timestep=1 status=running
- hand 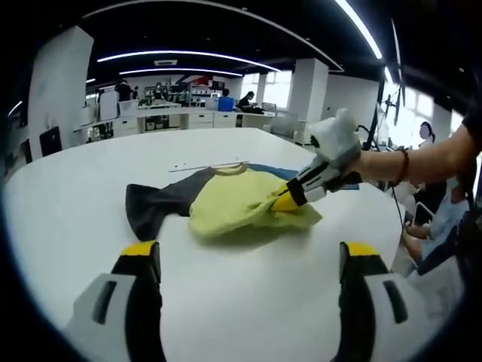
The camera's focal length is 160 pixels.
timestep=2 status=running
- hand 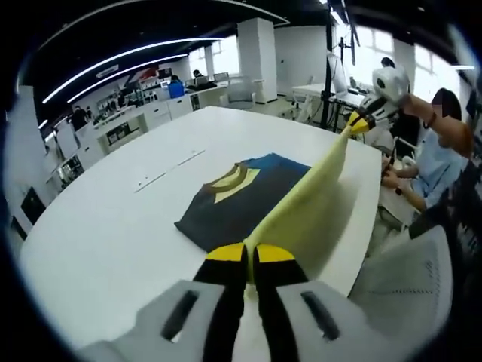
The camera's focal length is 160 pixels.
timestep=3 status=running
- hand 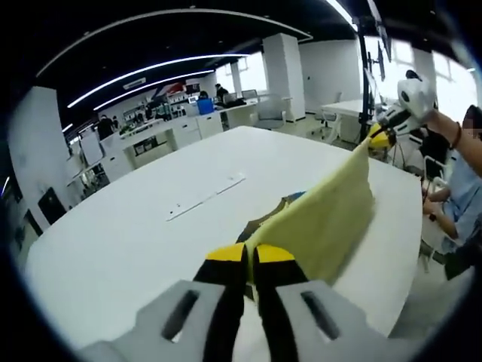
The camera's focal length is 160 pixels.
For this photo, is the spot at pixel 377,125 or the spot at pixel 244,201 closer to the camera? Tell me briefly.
The spot at pixel 377,125, I think.
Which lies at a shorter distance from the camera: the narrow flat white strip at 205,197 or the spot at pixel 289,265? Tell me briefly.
Should be the spot at pixel 289,265.
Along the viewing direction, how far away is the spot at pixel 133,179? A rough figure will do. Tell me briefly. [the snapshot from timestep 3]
68 centimeters, roughly.
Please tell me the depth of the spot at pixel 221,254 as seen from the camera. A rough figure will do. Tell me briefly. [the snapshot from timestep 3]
The spot at pixel 221,254 sits about 9 centimeters away.
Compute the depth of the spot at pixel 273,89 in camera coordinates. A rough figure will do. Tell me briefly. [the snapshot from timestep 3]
Maybe 392 centimeters.
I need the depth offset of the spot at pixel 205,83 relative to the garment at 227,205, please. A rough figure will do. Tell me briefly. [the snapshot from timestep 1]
Estimated 485 centimeters.
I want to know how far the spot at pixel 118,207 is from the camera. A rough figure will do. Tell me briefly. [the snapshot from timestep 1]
That's 28 centimeters.
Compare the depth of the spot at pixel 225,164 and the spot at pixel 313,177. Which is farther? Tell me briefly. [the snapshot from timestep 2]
Probably the spot at pixel 225,164.
